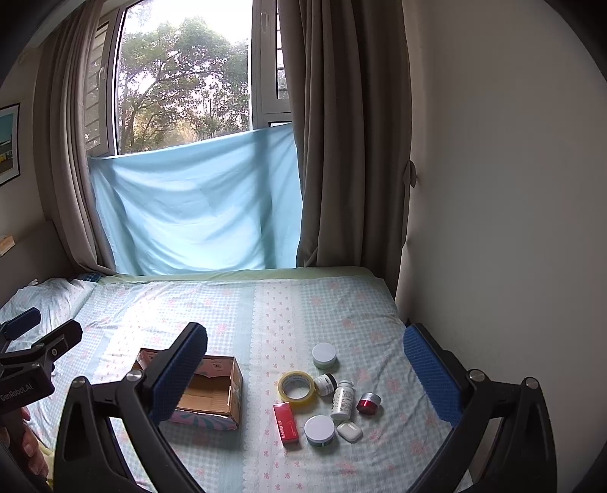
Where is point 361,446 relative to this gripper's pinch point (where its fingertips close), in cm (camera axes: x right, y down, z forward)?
(13.3, 40.2, 27.4)

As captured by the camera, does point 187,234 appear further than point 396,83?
Yes

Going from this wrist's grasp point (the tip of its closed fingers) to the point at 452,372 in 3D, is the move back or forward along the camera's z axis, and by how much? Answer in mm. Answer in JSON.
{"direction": "back", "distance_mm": 59}

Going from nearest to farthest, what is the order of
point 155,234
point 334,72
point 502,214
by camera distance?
point 502,214 < point 334,72 < point 155,234

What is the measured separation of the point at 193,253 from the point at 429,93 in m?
1.398

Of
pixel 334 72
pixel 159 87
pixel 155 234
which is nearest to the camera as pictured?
pixel 334 72

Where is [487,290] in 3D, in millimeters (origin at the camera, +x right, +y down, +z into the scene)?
(512, 86, 499)

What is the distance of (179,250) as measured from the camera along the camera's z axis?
121.9 centimetres

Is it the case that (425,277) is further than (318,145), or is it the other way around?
(425,277)

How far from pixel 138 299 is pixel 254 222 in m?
0.706

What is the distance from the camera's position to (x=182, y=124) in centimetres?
92.1

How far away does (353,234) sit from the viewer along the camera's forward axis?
1.035 m

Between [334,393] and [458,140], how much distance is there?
0.841 m

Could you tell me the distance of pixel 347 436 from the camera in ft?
1.389

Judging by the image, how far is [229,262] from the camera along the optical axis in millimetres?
1283

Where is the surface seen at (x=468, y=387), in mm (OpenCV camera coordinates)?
(61, 47, 60)

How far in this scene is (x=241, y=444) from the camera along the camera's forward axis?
41.5 centimetres

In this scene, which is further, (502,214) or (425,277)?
(425,277)

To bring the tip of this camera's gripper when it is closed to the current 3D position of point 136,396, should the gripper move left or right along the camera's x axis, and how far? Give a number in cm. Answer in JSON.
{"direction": "left", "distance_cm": 5.8}

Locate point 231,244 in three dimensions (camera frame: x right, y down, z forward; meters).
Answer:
(-0.397, -0.084, 1.225)

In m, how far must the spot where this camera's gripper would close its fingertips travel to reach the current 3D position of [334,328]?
0.657

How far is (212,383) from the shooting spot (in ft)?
1.851

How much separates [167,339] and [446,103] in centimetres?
127.1

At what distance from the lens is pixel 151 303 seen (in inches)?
33.44

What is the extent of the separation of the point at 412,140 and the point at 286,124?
1.872ft

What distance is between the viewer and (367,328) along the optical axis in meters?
0.742

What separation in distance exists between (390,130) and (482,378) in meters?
0.968
